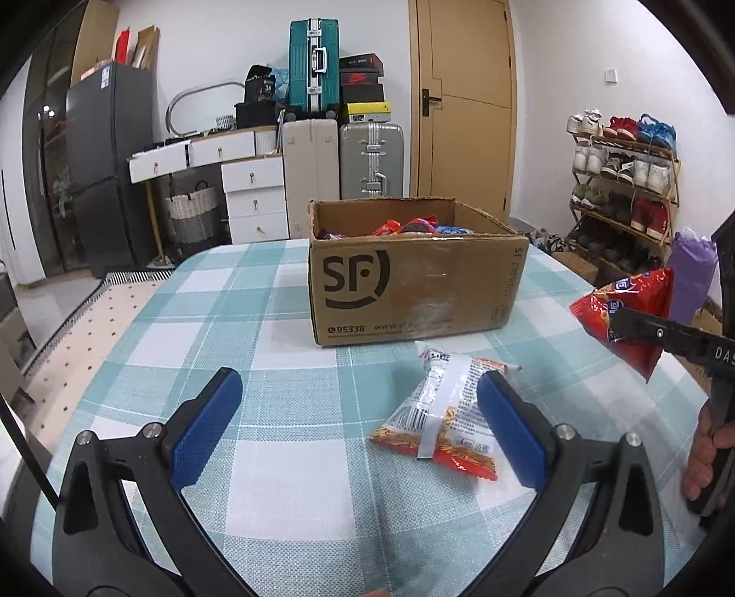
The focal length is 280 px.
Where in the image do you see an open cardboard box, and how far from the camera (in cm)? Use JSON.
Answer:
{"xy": [413, 280], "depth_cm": 26.3}

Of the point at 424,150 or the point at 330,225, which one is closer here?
the point at 330,225

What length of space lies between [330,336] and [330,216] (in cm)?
19.3

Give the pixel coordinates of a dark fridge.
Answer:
[106, 188]

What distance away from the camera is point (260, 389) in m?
0.243

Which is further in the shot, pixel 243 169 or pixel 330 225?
pixel 243 169

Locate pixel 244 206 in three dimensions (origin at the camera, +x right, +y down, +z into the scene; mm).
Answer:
(-810, -570, 1805)

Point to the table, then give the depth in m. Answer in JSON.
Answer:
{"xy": [285, 459], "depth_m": 0.180}

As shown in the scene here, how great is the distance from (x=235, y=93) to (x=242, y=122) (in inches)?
23.67

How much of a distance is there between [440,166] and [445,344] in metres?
2.742

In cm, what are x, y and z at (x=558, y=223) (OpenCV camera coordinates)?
(196.9, -64.5, 225.0)

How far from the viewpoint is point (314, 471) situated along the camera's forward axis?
173 mm

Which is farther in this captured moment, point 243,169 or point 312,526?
point 243,169

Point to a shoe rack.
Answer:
(619, 183)

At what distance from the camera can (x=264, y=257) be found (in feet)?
1.719

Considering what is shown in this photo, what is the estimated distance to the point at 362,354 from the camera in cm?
28.8

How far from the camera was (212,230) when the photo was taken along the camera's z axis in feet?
6.265

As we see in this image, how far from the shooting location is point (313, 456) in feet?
0.606

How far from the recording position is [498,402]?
84 millimetres

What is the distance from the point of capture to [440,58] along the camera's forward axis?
80.47 inches

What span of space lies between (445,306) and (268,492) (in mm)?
238
